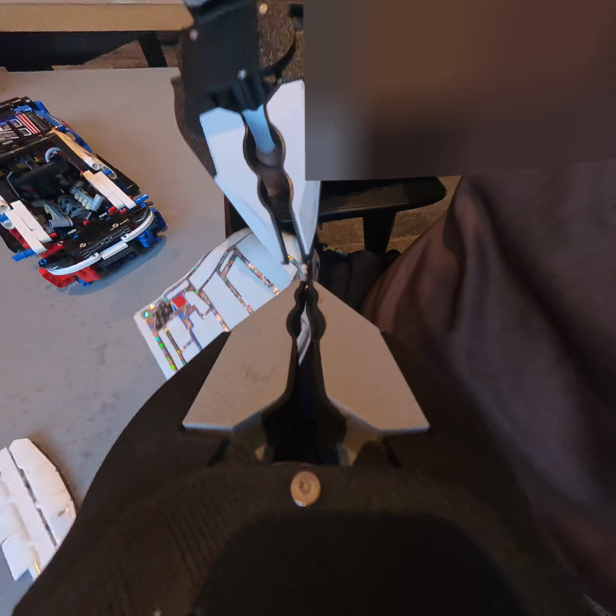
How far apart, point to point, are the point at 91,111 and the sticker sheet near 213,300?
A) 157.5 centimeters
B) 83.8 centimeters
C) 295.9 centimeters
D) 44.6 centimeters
D) 44.6 centimeters
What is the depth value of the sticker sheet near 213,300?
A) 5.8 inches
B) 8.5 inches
B) 8.5 inches
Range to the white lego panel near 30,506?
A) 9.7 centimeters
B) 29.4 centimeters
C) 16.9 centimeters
C) 16.9 centimeters
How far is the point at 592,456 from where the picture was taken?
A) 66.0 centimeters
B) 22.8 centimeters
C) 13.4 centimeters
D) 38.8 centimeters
C) 13.4 centimeters
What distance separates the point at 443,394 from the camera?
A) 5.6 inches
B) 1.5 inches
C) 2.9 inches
C) 2.9 inches
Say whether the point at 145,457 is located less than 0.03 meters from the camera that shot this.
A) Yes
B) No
B) No
